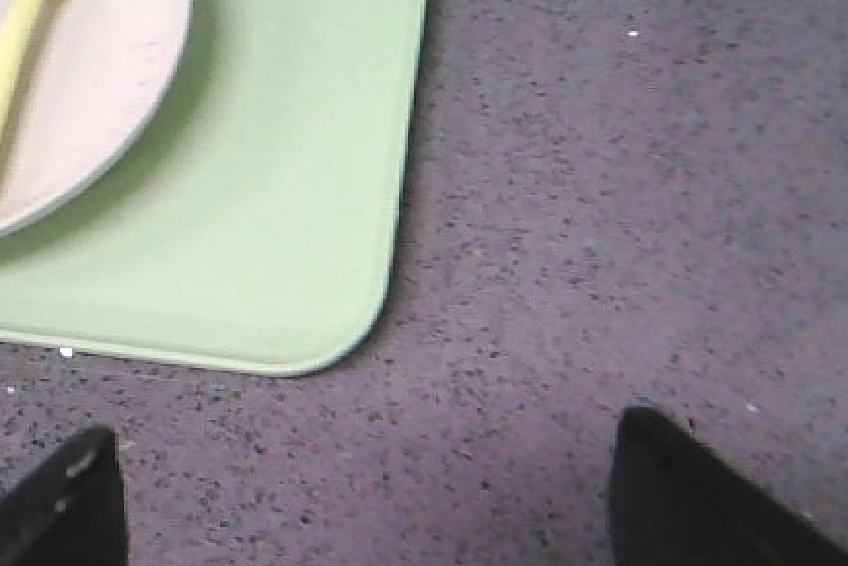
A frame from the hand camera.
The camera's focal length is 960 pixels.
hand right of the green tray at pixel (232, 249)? yes
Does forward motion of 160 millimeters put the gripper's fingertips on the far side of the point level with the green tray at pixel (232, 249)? no
